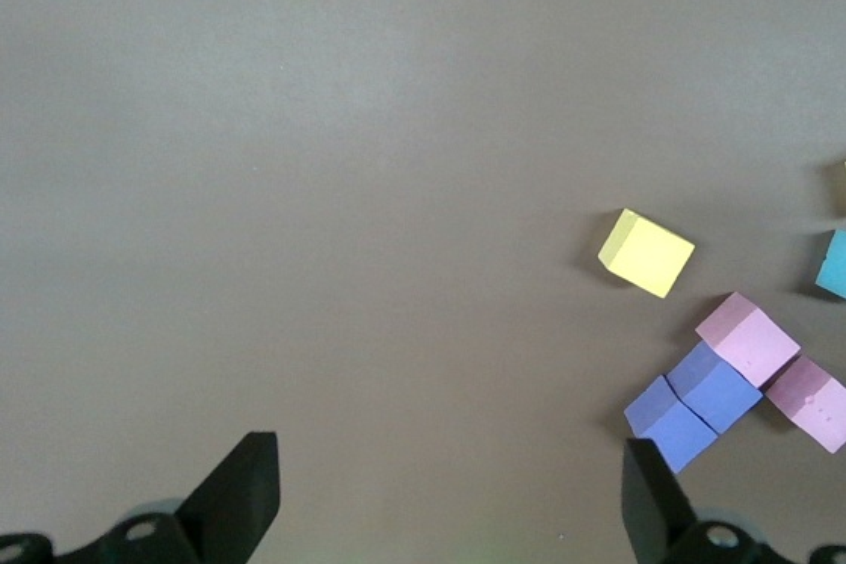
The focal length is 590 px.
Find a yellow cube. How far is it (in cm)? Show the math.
Location: (645, 254)
Opposite edges: (608, 234), (679, 272)
Span in the image = sqrt((679 - 608)^2 + (272 - 234)^2) = 81 px
Physical span: about 7.8 cm
Depth = focal length * physical span / span in the image = 590 * 7.8 / 81 = 56.8 cm
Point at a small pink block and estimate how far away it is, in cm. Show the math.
Location: (810, 398)
Opposite edges: (799, 427), (837, 382)
Span in the image = sqrt((837 - 799)^2 + (427 - 382)^2) = 59 px
Physical span: about 5.9 cm
Depth = focal length * physical span / span in the image = 590 * 5.9 / 59 = 59.0 cm
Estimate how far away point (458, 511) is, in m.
0.689
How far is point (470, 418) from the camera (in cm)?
66.3
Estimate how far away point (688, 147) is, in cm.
59.6
